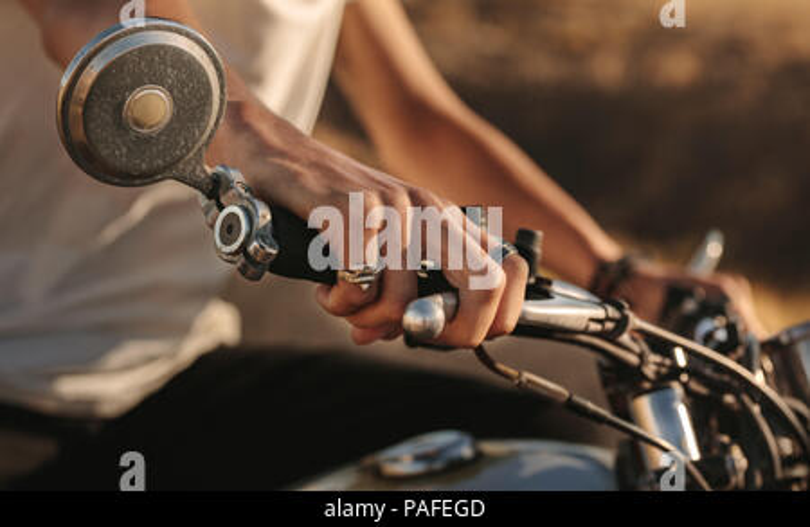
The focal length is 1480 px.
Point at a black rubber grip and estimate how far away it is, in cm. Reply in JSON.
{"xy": [299, 256], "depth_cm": 72.1}
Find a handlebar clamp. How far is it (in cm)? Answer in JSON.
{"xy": [240, 223], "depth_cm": 69.0}
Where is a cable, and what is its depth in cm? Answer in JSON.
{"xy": [585, 409], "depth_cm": 83.3}
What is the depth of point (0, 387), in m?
1.103
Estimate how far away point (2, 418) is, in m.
1.107
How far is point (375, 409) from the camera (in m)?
1.178
